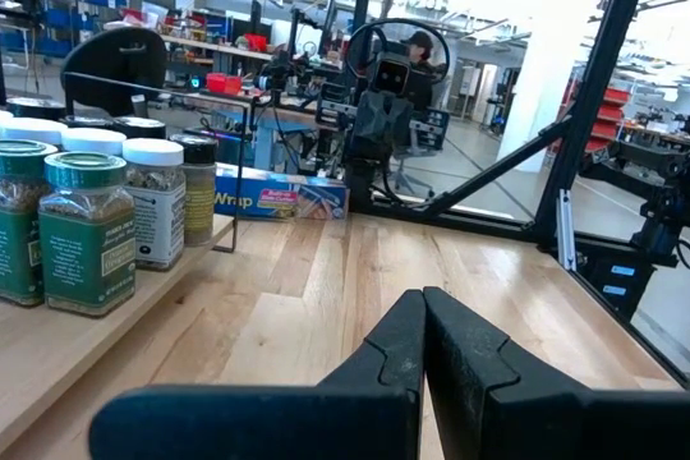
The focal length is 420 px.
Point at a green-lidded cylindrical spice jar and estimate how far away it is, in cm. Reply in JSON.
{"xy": [8, 185], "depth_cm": 26.5}
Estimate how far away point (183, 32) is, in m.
3.989
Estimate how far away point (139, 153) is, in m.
0.323
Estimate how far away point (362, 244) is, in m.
0.617
